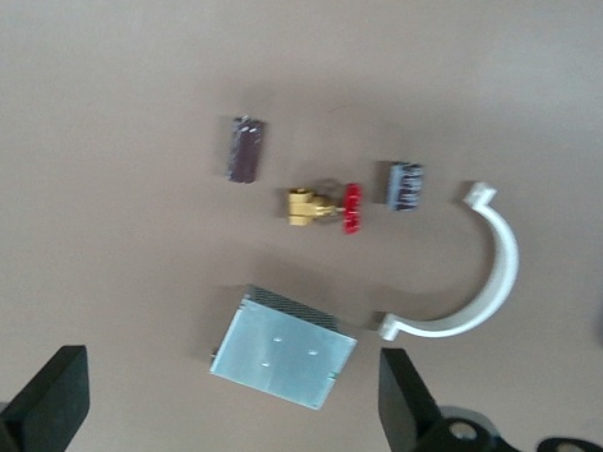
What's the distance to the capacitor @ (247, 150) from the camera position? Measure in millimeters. 488 mm.
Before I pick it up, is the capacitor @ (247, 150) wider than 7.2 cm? No.
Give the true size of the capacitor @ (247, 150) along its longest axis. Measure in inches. 2.6 in.
